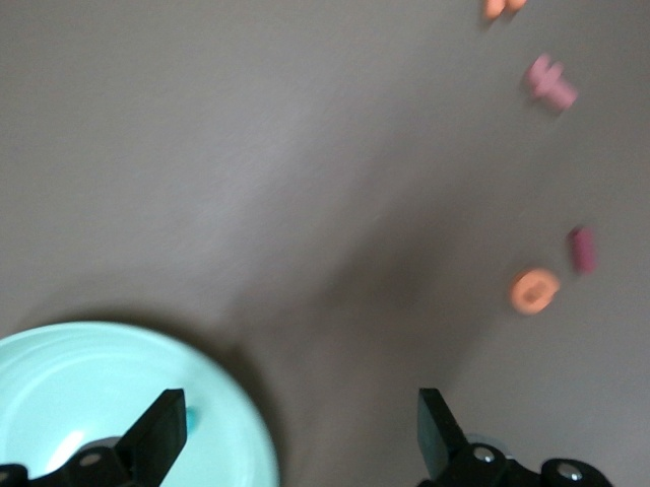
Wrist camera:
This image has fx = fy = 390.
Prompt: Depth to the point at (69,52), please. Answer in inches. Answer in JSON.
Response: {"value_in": 8}

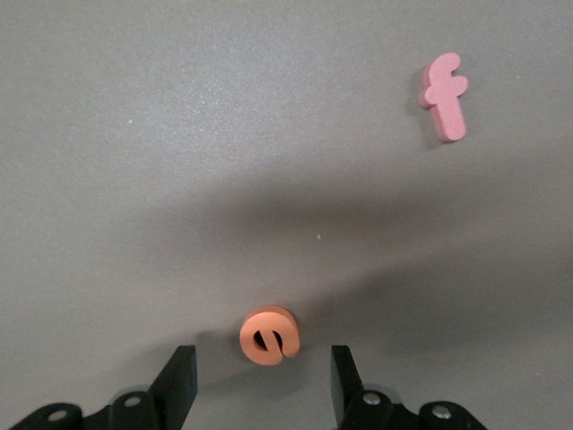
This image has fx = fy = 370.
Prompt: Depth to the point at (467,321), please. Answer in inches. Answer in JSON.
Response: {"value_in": 7}

